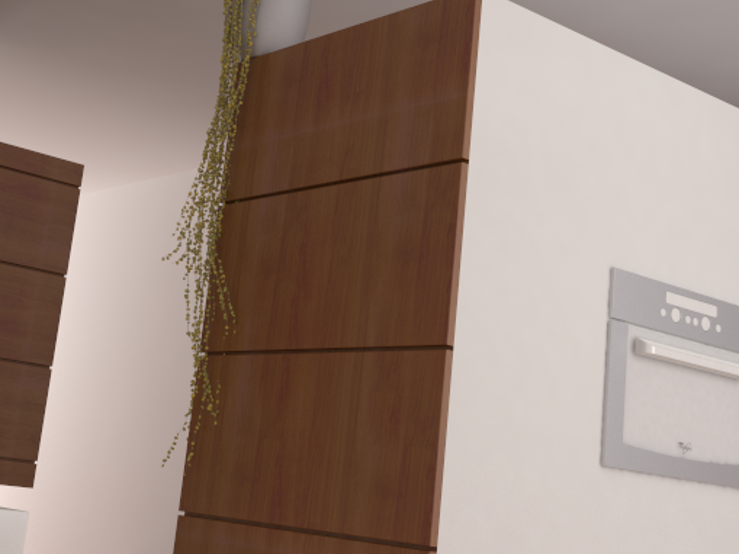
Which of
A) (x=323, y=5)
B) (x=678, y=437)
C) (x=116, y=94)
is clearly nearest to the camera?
(x=678, y=437)

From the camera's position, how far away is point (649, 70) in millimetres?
3209

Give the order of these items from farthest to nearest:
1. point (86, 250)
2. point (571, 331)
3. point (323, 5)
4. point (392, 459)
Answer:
1. point (86, 250)
2. point (323, 5)
3. point (571, 331)
4. point (392, 459)

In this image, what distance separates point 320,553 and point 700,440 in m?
1.00

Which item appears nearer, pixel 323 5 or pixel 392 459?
pixel 392 459

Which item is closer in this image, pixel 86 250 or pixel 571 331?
pixel 571 331

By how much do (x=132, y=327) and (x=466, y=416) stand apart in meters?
4.49

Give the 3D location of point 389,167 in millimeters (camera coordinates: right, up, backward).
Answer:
(46, 249, -2913)

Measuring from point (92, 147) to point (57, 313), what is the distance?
2.01 meters

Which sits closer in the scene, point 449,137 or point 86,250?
point 449,137

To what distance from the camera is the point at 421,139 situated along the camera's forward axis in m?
2.85

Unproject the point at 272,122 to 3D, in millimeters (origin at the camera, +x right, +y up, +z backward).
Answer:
(-251, 399, -3296)

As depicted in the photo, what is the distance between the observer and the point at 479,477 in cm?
271

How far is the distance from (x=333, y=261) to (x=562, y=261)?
523 mm

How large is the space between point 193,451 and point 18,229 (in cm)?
170

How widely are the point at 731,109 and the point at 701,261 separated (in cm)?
45

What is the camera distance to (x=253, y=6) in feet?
11.1

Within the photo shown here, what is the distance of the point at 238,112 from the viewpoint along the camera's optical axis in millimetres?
3350

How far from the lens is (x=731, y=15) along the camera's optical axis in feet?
13.4

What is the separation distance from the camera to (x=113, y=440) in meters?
6.85

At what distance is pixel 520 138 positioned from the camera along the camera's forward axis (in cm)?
287

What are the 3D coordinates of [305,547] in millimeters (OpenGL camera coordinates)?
(-142, -591, -2882)

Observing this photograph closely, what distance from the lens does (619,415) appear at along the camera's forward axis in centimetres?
301
